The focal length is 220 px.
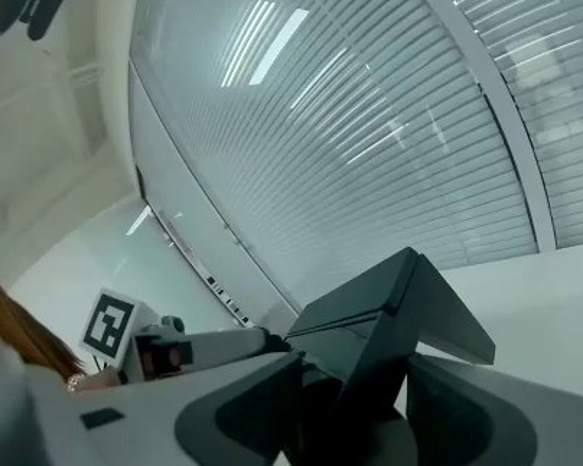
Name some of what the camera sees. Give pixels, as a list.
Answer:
- tilted telephone (374, 315)

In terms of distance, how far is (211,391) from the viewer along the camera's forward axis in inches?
2.06

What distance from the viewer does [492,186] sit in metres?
0.28

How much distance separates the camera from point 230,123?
72.3 centimetres

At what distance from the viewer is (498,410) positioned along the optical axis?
2.5cm

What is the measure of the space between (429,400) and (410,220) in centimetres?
46.6

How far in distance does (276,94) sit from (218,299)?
9.512 feet

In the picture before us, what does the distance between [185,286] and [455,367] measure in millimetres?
3203

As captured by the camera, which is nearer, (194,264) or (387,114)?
(387,114)

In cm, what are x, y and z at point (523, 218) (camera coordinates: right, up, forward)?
(41.9, 4.0, 25.8)

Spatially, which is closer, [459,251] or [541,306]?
[541,306]

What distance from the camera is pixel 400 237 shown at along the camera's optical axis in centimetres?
49.0

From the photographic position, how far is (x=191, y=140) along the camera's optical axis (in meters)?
0.97

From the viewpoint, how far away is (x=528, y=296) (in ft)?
0.64

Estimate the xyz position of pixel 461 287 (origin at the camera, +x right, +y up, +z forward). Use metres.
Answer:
(0.322, -0.104, 0.326)

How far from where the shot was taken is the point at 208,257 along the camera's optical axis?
163.4 cm

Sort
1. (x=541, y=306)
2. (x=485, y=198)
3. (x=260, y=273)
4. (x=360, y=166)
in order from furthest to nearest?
(x=260, y=273), (x=360, y=166), (x=485, y=198), (x=541, y=306)

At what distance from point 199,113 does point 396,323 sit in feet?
3.21
